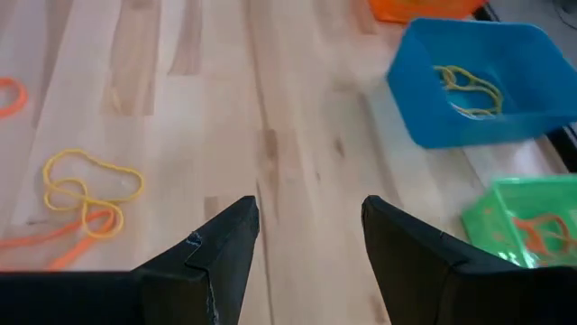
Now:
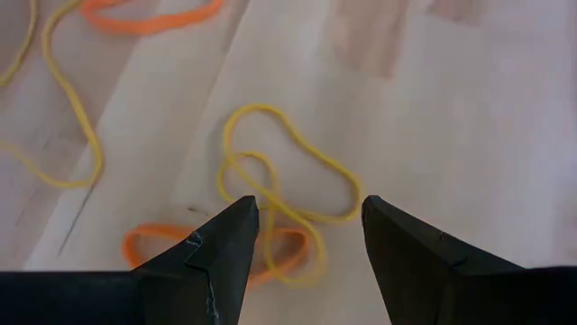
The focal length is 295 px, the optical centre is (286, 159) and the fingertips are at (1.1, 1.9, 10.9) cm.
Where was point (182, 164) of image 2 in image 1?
[17, 199]
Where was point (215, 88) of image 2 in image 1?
[32, 149]
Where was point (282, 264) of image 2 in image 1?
[99, 232]
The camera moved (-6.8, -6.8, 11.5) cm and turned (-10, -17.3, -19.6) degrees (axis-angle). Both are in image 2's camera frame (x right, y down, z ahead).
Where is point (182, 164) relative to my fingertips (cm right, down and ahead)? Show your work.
In image 1: (17, 199)
Lens distortion: small
Corrected for the turn = (17, 199) rotated by (10, 17.3, 19.6) degrees = (154, 82)
Shift in y = 82 - 164 = -82 px
Pixels from centre = 82 - 159 = -77 px
Depth = (focal length · move down - pixels from centre · move ahead) / shift = (295 · (-6.8) - (-77) · 11.5) / (-82) = (-2006 - (-885.5)) / (-82) = -1120.5 / (-82) = 13.7 cm
Right of the camera = (x - centre x) · depth / focal length = (182 - 286) · 13.7 / 295 = -4.8 cm
Down from the camera = (y - centre y) · depth / focal length = (164 - 159) · 13.7 / 295 = 0.2 cm
Offset = (right, down, depth) - fingertips = (-4.8, 0.2, 13.7) - (1.1, 1.9, 10.9) = (-5.9, -1.7, 2.8) cm
Would closing now pinch that exact spot? no
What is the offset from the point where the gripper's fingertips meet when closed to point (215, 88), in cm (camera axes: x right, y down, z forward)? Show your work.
In image 1: (32, 149)
Lens distortion: small
Corrected for the turn = (32, 149) rotated by (10, 17.3, 19.6) degrees = (173, 43)
Shift in y = 43 - 88 = -45 px
Pixels from centre = 43 - 159 = -116 px
Depth = (focal length · move down - pixels from centre · move ahead) / shift = (295 · (-6.8) - (-116) · 11.5) / (-45) = (-2006 - (-1334)) / (-45) = -672 / (-45) = 14.9 cm
Right of the camera = (x - centre x) · depth / focal length = (215 - 286) · 14.9 / 295 = -3.6 cm
Down from the camera = (y - centre y) · depth / focal length = (88 - 159) · 14.9 / 295 = -3.6 cm
Offset = (right, down, depth) - fingertips = (-3.6, -3.6, 14.9) - (1.1, 1.9, 10.9) = (-4.7, -5.5, 4.0) cm
Would closing now pinch that exact spot? no
